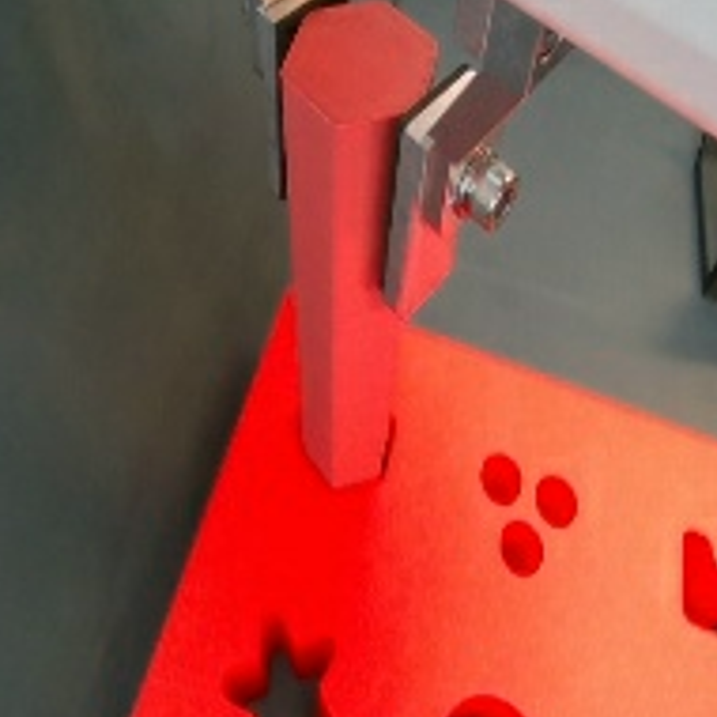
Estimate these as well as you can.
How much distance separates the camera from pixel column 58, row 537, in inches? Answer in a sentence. Pixel column 58, row 537 has a depth from the camera of 7.8 in.
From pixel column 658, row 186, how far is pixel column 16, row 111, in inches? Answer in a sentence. Pixel column 658, row 186 and pixel column 16, row 111 sit about 13.5 in from each other.
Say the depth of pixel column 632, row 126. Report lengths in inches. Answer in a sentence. Pixel column 632, row 126 has a depth from the camera of 15.1 in.
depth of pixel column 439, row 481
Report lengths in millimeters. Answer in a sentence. The camera is separated from pixel column 439, row 481 by 216 mm.
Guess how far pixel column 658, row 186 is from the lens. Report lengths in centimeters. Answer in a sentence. The distance between the lens and pixel column 658, row 186 is 36.3 cm.
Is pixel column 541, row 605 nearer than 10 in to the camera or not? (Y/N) Y
